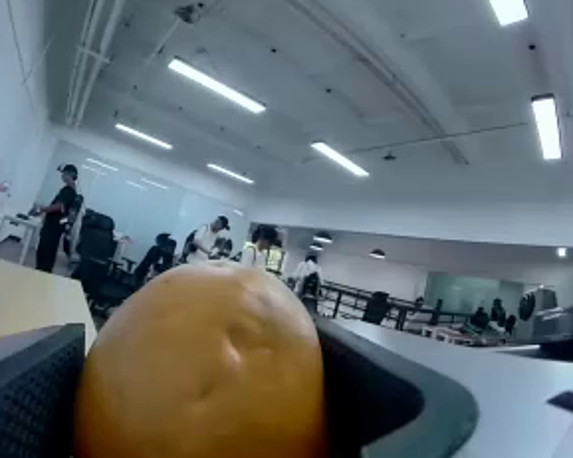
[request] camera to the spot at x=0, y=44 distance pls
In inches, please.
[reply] Roughly 39.1 inches from the viewpoint.
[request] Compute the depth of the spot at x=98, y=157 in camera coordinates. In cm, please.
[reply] 463.5 centimeters from the camera.
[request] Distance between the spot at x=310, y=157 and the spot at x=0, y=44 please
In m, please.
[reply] 5.523 meters or so.
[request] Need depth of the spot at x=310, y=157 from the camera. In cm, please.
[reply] 608.6 centimeters or so.
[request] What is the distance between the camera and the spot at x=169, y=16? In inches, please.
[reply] 104.5 inches.
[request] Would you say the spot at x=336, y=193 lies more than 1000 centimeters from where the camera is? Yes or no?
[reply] no
